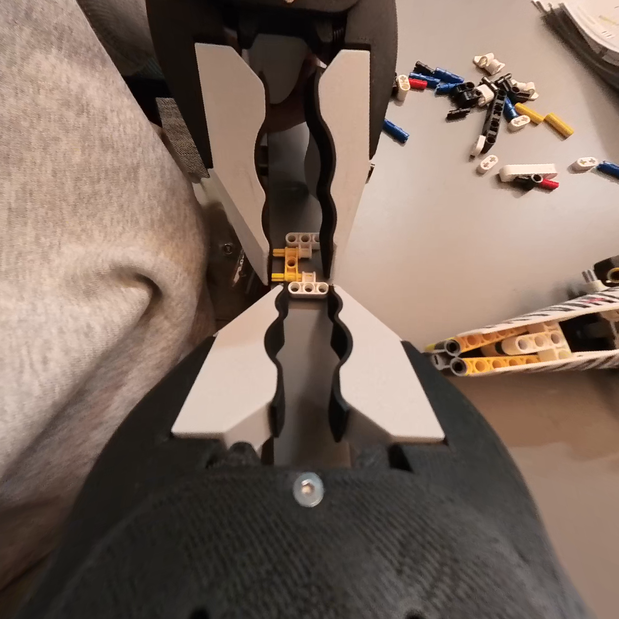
In the actual world, pixel <63, 222> is how far from pixel <227, 428> in centimetres? No need to be exact. Answer in a sentence. The actual distance between pixel <63, 222> and pixel <227, 428> is close to 13 centimetres.
Is pixel <85, 191> more than 20 centimetres from where the picture was taken? True or false? False.
Compute the depth of pixel <180, 306> in camera coordinates. [centimetres] No need to be exact. Answer in a sentence. Pixel <180, 306> is at a depth of 13 centimetres.
Say which is more distant from the camera: pixel <491, 577> or pixel <157, 122>. Answer in a sentence. Of pixel <491, 577> and pixel <157, 122>, the camera is farther from pixel <157, 122>.
